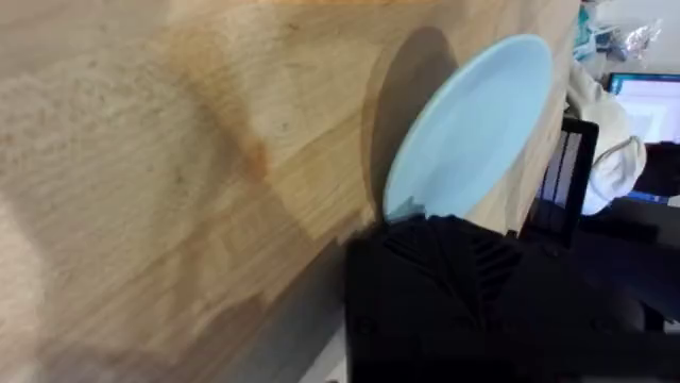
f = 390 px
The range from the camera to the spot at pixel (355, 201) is 6 inches.
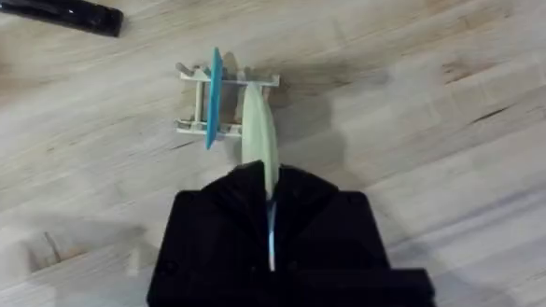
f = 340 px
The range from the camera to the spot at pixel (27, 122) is 18 inches.
